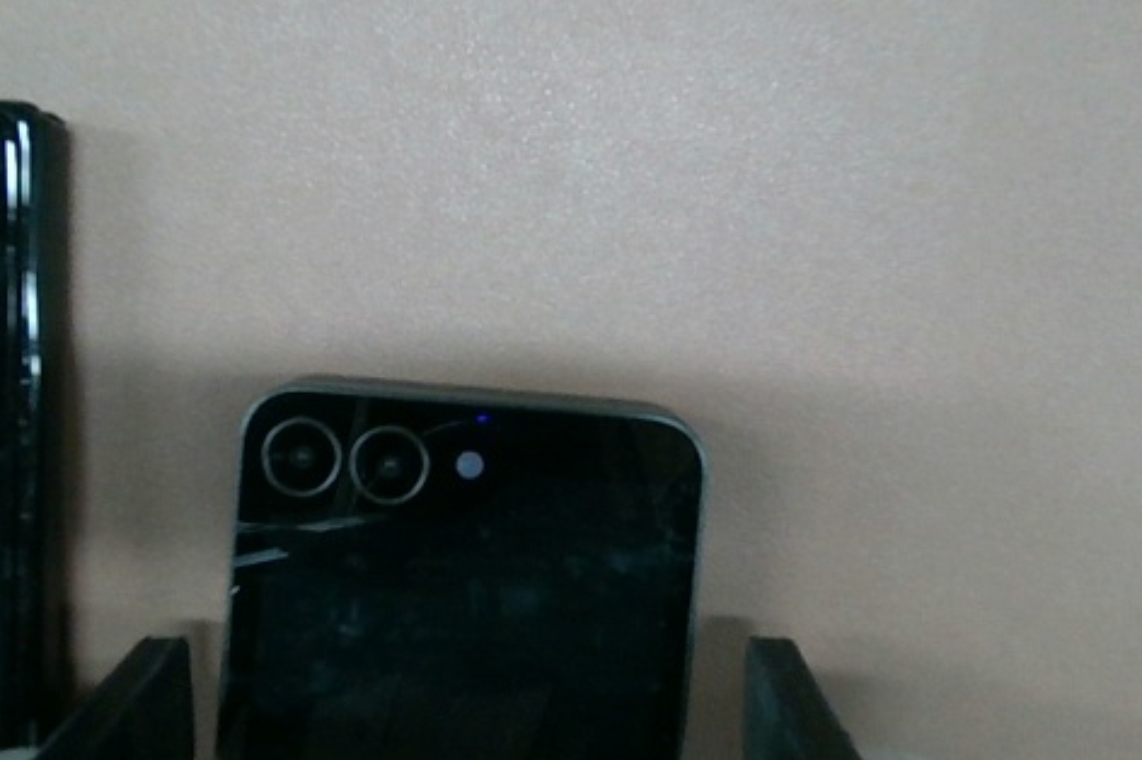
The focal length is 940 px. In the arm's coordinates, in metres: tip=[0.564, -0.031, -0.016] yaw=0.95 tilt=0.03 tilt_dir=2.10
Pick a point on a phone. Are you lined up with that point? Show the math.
Phone: pixel (458, 647)
Going straight down, the gripper lands at: (468, 660)
Gap right in the picture ≈ 0.000 m
Gap up in the picture ≈ 0.014 m
Picture right, in the arm's axes = (cos(yaw), sin(yaw)) = (cos(0.95), sin(0.95)) = (0.582, 0.813)
Picture up, in the arm's axes = (-sin(yaw), cos(yaw)) = (-0.813, 0.582)
Move = gap right × picture right + gap up × picture up = 0.000 × (0.582, 0.813) + 0.014 × (-0.813, 0.582) = (-0.011, 0.008) m
Target = tip + move = (0.564, -0.031) + (-0.011, 0.008) = (0.553, -0.023) m
Length of the move = √((-0.011)² + 0.008²) = 0.014 m
Lined up (within 0.02 m)? 0.014 < 0.02, so yes
